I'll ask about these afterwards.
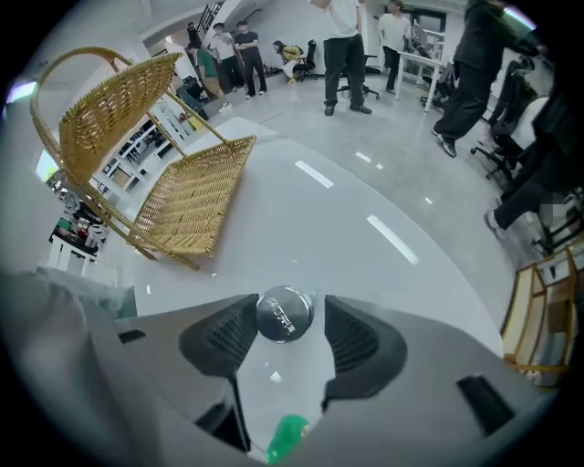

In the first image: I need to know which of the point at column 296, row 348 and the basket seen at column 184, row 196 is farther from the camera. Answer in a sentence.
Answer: When the point at column 296, row 348 and the basket seen at column 184, row 196 are compared by camera distance, the farther is the basket seen at column 184, row 196.
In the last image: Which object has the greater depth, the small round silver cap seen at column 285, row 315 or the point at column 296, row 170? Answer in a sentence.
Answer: When the small round silver cap seen at column 285, row 315 and the point at column 296, row 170 are compared by camera distance, the farther is the point at column 296, row 170.
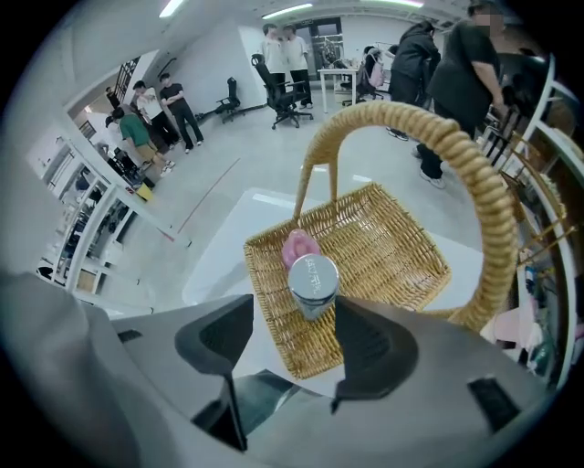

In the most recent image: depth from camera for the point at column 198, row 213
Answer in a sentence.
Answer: The image puts the point at column 198, row 213 at a depth of 121.9 cm.
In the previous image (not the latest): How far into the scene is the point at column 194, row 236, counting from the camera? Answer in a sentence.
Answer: Measured from the camera, the point at column 194, row 236 is 17.6 cm away.
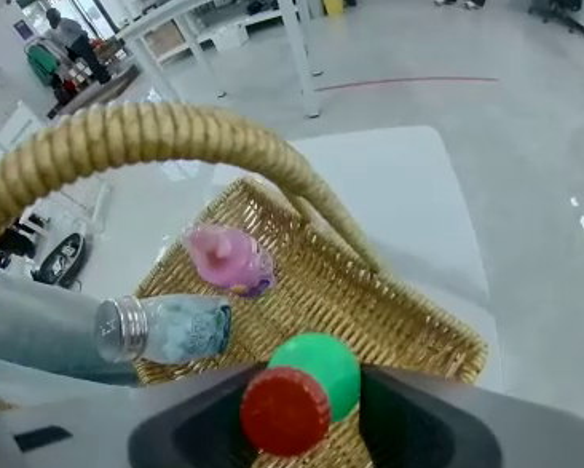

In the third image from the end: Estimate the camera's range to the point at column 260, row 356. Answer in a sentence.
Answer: The point at column 260, row 356 lies at roughly 12.1 cm from the camera.
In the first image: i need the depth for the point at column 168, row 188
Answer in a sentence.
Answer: In camera coordinates, the point at column 168, row 188 has a depth of 25.2 cm.
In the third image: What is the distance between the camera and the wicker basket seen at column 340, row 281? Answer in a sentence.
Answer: The range from the camera to the wicker basket seen at column 340, row 281 is 14.6 cm.
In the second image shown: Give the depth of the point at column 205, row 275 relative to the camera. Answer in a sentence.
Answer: Judging by eye, the point at column 205, row 275 is 38.7 cm from the camera.
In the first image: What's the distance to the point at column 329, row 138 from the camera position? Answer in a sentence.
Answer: The camera is separated from the point at column 329, row 138 by 96.9 cm.
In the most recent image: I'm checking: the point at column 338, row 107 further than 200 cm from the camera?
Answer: No.
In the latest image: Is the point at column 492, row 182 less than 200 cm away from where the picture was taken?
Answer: Yes.
